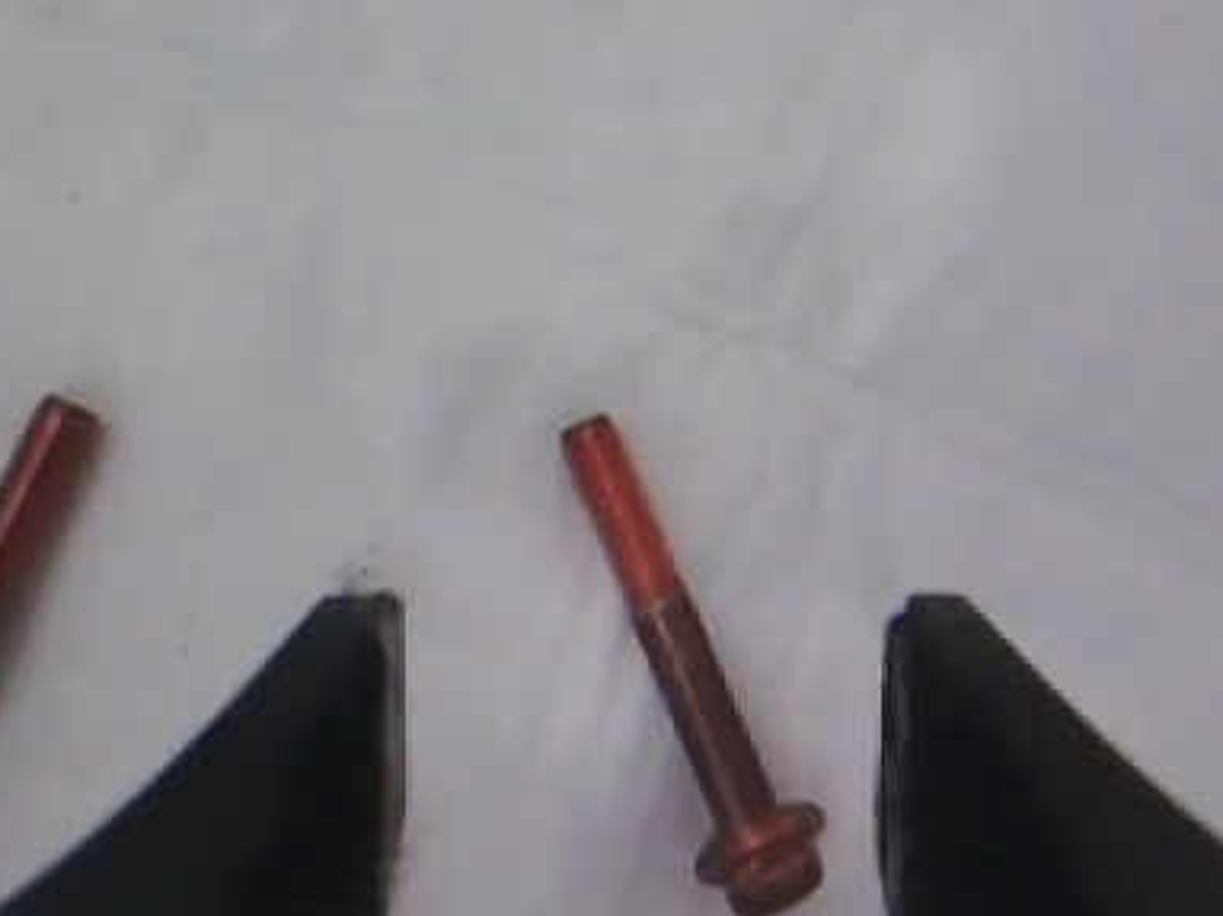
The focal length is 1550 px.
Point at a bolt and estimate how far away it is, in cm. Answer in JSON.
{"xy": [704, 719], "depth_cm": 23.1}
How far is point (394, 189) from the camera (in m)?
0.239
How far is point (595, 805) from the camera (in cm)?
24.0
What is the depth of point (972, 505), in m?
0.255
